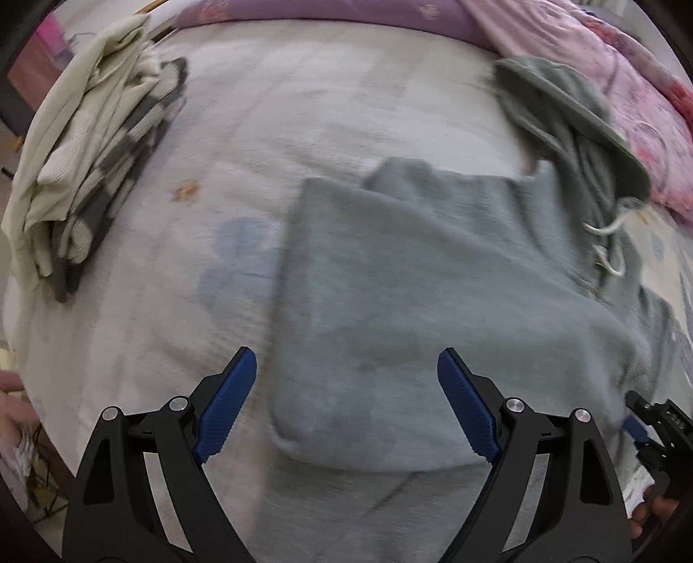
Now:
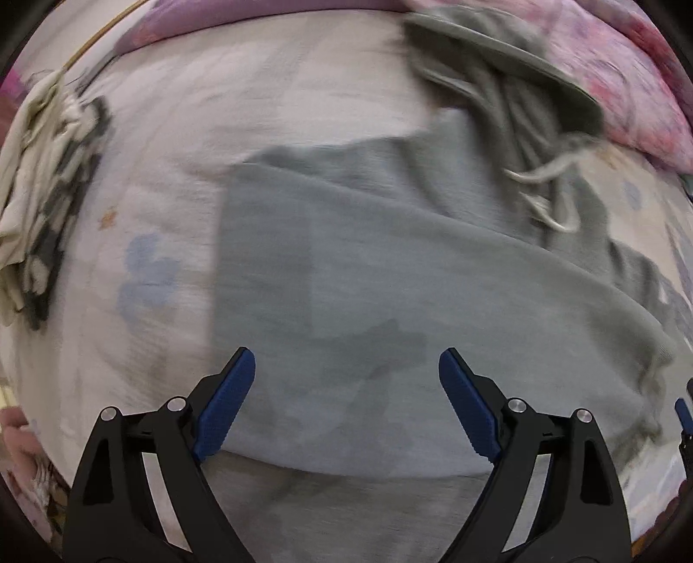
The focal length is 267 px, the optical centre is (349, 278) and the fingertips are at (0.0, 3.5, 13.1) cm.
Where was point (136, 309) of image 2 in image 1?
[235, 301]
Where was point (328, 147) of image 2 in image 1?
[458, 174]
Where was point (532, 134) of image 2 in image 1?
[598, 192]
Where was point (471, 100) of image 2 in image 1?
[557, 153]
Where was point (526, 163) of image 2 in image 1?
[594, 217]
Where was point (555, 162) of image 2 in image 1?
[615, 221]
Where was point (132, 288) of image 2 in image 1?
[225, 275]
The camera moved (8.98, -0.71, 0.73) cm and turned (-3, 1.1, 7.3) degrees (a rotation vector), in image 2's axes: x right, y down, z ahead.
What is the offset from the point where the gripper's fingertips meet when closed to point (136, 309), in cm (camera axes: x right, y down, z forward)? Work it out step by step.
Match in image 1: (235, 301)
Lens distortion: too large to triangulate
Depth: about 16.8 cm
Right of the camera: about -17.7 cm
Down from the camera: about 2.6 cm
From the fingertips = (right, down, depth) - fingertips = (-17.7, 2.6, 16.8) - (0.0, 3.5, 13.1) = (-17.7, -0.9, 3.7) cm
Between the fingers? no
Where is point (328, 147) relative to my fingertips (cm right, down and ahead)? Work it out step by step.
Match in image 1: (458, 174)
Lens distortion: too large to triangulate
Depth: about 19.5 cm
Right of the camera: about -1.7 cm
Down from the camera: about -10.5 cm
From the fingertips = (right, down, depth) - fingertips = (-1.7, -10.5, 19.5) - (0.0, 3.5, 13.1) = (-1.7, -14.0, 6.4) cm
Between the fingers? no
